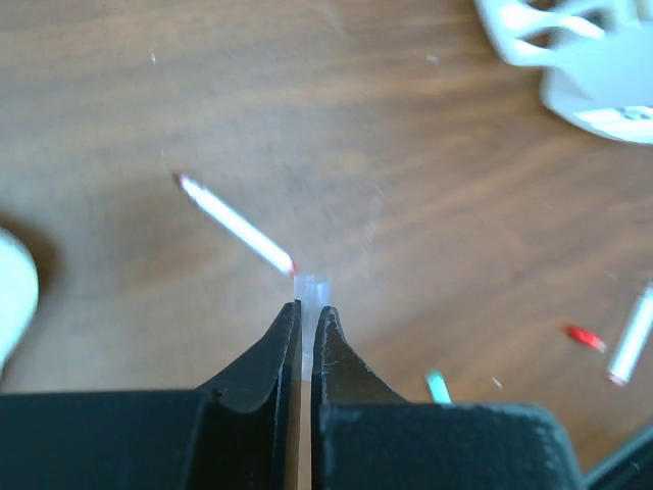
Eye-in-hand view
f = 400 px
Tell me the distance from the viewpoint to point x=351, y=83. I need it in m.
0.254 meters.
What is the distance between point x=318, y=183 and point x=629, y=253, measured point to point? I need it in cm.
34.3 centimeters
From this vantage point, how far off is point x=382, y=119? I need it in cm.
Around 26.6 centimeters.
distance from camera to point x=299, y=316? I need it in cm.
I'd estimate 12.7 centimeters.
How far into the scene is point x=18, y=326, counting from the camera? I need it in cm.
17.8 centimeters from the camera.
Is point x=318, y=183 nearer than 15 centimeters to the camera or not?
No
